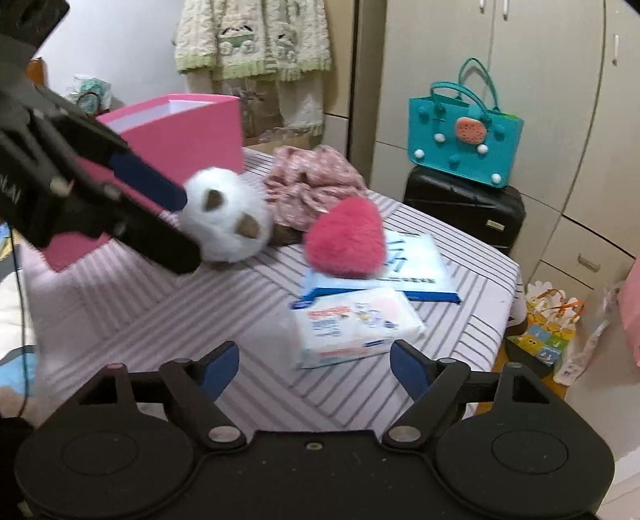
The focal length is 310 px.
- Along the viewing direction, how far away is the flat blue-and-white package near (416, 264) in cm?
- 24.1 cm
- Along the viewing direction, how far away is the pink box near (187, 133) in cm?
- 29.8 cm
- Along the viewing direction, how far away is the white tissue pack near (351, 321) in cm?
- 18.3 cm
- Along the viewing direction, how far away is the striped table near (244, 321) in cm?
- 20.4 cm
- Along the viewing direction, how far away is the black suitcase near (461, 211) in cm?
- 73.2 cm
